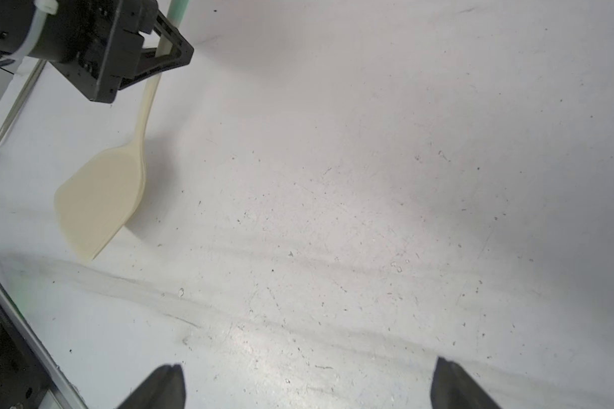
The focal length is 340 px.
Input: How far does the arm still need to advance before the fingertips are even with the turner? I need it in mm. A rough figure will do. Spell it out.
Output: two hundred twelve millimetres
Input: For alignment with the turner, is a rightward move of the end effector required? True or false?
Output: false
